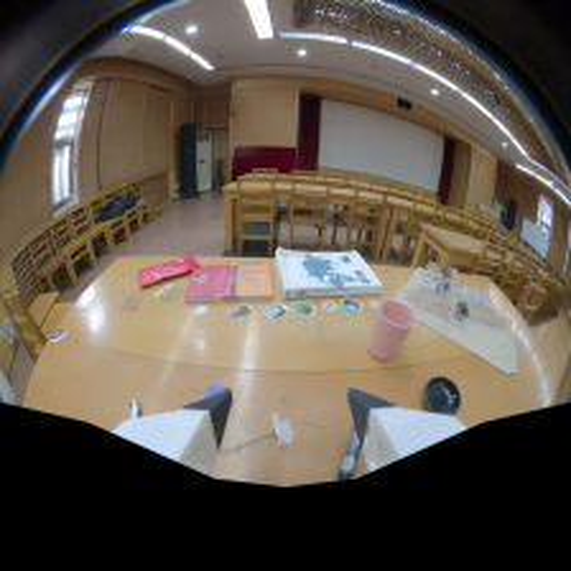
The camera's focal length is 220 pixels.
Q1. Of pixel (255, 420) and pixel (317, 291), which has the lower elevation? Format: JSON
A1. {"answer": "pixel (255, 420)"}

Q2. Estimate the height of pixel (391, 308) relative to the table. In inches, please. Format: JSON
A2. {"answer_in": 3.6}

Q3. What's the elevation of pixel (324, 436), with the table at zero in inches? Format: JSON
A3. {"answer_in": 0.0}

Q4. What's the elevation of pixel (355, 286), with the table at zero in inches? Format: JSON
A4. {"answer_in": 1.2}

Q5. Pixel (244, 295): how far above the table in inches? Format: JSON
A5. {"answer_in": 0.6}

